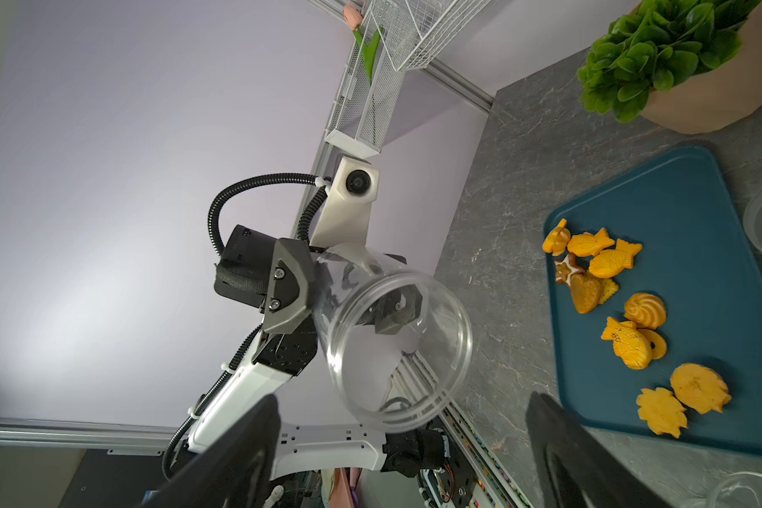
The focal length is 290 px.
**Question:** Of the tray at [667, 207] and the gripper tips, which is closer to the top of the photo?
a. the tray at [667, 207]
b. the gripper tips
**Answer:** a

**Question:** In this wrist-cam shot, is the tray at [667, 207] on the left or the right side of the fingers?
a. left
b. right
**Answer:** b

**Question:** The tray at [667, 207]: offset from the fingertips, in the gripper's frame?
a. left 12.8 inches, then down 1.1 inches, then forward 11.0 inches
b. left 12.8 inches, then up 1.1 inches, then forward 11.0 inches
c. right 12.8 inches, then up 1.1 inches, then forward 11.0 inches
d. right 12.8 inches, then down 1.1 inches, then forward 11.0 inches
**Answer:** d

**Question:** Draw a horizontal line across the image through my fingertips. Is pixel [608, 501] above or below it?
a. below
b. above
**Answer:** a

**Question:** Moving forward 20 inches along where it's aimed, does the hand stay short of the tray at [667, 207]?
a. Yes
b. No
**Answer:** b

